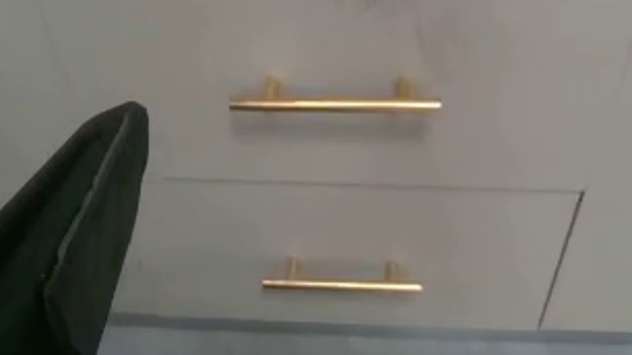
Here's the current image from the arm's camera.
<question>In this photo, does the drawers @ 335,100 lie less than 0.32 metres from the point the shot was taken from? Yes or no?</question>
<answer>No.</answer>
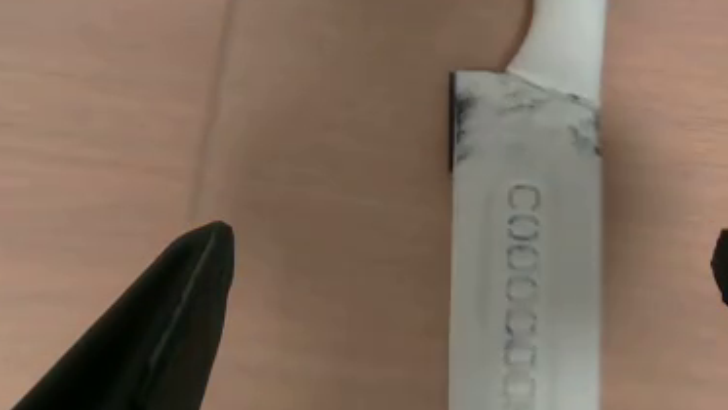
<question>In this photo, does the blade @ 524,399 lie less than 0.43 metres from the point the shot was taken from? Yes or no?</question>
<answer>Yes.</answer>
